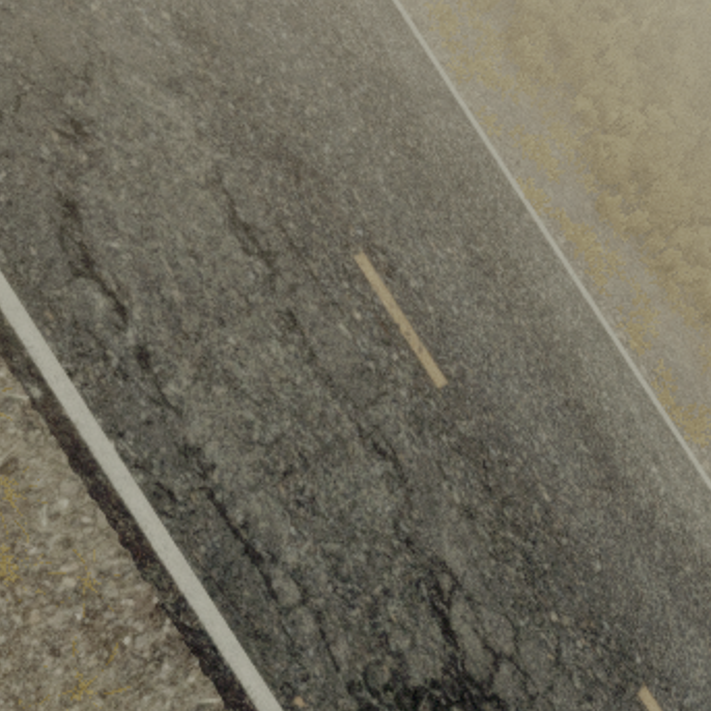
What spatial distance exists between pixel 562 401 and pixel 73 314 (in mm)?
5972

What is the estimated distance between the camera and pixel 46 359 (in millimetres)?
5417

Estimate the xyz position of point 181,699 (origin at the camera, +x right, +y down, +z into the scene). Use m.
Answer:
(-1.41, 2.78, 4.99)

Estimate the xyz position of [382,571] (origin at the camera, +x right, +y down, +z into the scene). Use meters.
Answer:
(0.25, 2.09, 6.23)

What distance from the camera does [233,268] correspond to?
670cm

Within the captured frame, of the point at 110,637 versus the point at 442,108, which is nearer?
the point at 110,637

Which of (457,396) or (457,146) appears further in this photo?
(457,146)

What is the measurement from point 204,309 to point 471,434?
10.7 feet

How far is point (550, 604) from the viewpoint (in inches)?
281

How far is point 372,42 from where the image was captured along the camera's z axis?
31.3ft

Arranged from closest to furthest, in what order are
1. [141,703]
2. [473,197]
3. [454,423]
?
[141,703], [454,423], [473,197]

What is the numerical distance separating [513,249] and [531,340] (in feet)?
4.58

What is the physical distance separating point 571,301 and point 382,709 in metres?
6.28

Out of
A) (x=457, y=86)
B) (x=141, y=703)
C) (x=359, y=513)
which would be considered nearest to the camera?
(x=141, y=703)

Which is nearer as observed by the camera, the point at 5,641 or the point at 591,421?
the point at 5,641

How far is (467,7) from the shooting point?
11764 millimetres

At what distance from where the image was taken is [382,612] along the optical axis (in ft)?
19.9

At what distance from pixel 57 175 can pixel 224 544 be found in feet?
12.1

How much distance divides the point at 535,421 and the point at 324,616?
3.79 meters

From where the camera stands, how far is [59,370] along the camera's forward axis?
543 cm

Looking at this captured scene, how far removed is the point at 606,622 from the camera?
24.5 ft

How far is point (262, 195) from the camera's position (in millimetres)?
7284

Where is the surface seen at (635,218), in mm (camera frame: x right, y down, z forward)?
(4559, -2174, 11579)
